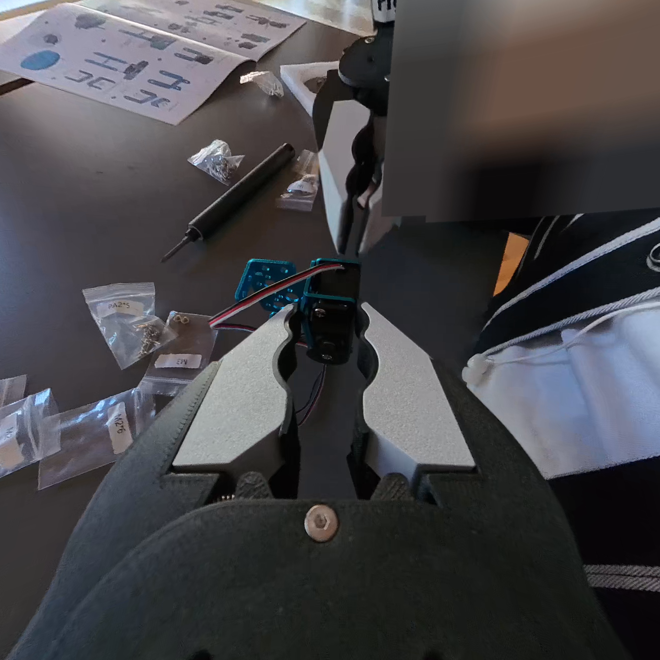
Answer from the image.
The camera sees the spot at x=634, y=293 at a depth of one hundred twenty millimetres.
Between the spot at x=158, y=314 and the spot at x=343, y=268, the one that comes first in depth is the spot at x=343, y=268.
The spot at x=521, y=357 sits one hundred fifty-nine millimetres from the camera.
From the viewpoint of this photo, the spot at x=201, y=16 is four hundred seventy-three millimetres away.
